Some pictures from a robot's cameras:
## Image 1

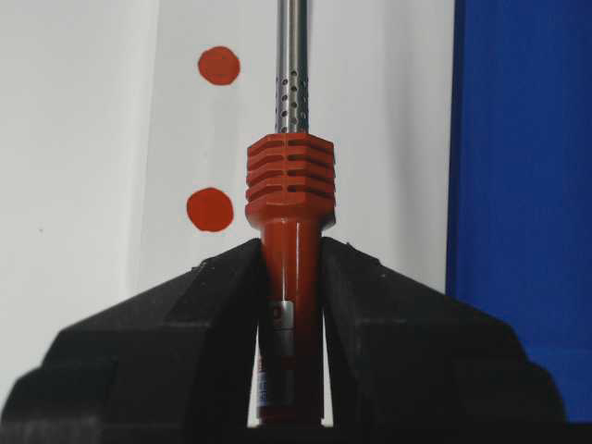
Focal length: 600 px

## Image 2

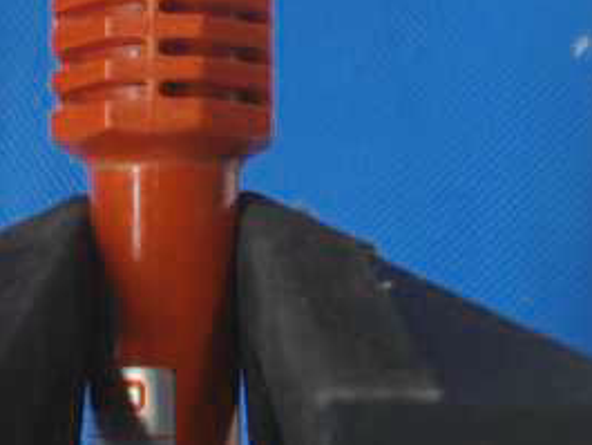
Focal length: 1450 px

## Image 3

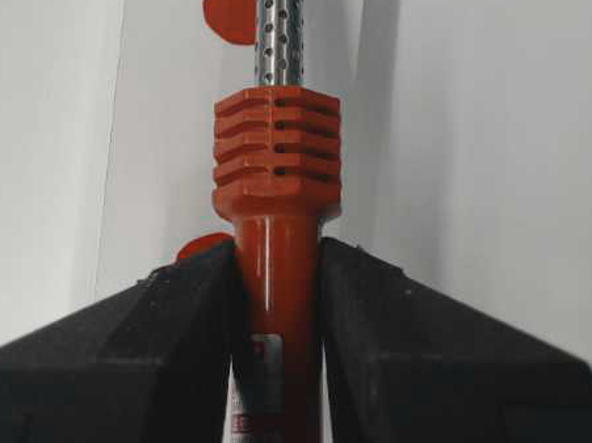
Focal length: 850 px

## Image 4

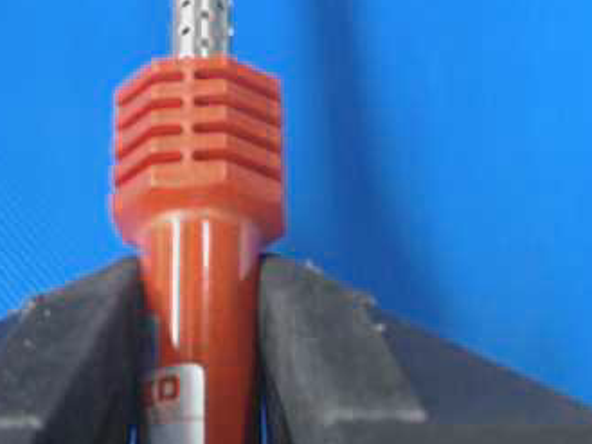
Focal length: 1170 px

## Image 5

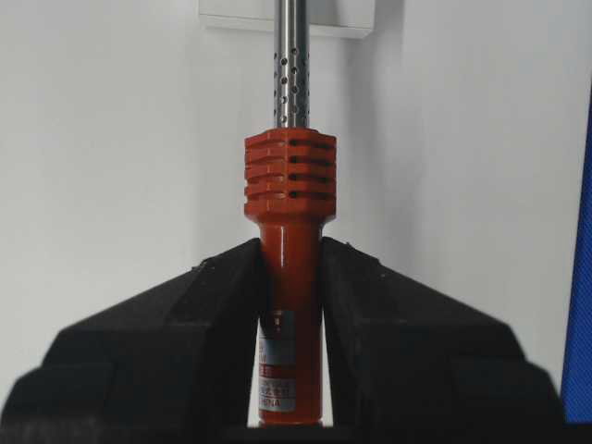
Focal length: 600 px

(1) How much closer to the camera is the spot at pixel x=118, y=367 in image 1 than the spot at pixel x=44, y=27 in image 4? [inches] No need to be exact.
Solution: 6
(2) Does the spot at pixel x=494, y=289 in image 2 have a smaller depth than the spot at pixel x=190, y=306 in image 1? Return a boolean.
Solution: False
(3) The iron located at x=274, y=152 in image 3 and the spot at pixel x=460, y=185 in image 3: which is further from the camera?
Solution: spot at pixel x=460, y=185 in image 3
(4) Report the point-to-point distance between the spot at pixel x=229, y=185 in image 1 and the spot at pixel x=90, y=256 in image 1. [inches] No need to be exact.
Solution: 3
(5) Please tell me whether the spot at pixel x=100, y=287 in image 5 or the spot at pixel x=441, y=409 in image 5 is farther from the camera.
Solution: spot at pixel x=100, y=287 in image 5
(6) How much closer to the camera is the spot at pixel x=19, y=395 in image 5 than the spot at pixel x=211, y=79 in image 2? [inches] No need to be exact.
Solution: 3
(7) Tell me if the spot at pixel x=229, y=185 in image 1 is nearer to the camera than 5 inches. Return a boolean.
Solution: False
